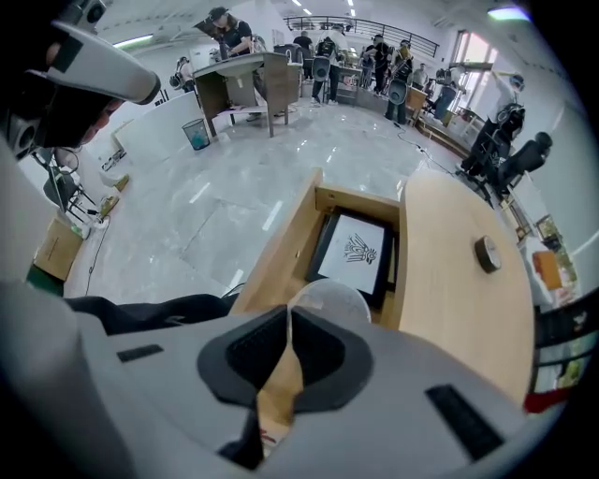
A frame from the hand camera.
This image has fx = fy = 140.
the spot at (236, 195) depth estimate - 31.1 in
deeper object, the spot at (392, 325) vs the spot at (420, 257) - the spot at (420, 257)
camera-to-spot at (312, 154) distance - 39.8 in
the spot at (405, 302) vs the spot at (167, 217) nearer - the spot at (405, 302)
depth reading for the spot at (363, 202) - 8.7 in
